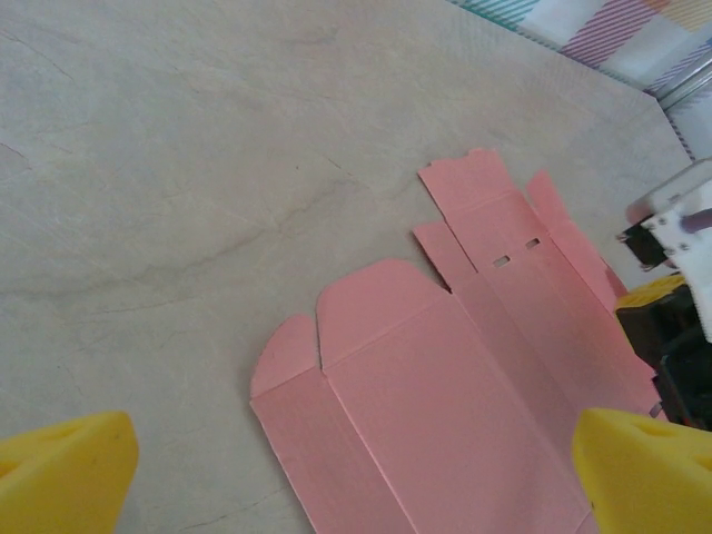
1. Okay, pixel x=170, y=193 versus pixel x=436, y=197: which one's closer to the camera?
pixel x=170, y=193
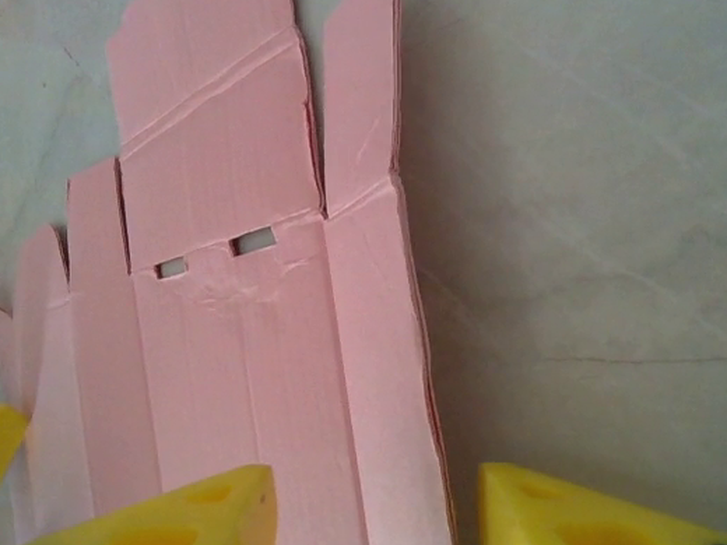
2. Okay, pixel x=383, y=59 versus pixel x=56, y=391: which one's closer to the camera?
pixel x=383, y=59
